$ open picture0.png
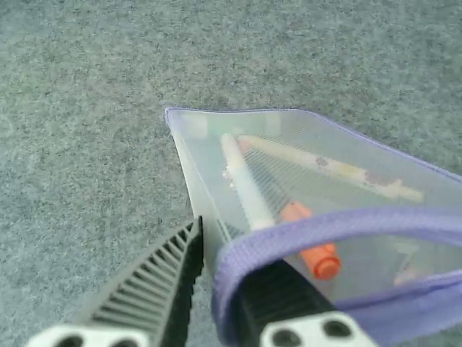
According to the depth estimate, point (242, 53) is 31.4 cm from the camera.
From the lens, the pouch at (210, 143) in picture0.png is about 23.1 cm away.
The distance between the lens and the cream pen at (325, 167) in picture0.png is 22.4 cm.
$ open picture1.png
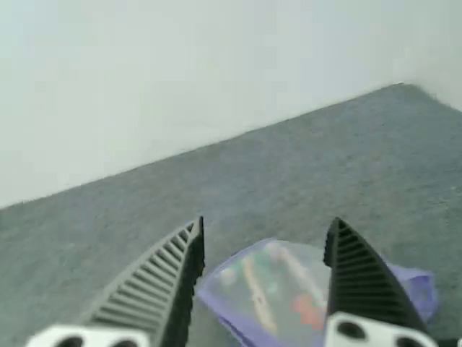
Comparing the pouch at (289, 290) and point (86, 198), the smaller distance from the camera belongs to the pouch at (289, 290).
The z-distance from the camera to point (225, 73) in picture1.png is 53.0 cm.
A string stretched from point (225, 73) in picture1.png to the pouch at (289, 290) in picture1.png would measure 34.1 cm.
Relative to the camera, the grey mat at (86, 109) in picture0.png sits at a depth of 29.7 cm.
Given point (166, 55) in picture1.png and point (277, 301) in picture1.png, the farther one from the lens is point (166, 55) in picture1.png.
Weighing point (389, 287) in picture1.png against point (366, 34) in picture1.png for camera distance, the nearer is point (389, 287) in picture1.png.
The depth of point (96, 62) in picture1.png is 43.3 cm.
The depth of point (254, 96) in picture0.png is 30.2 cm.
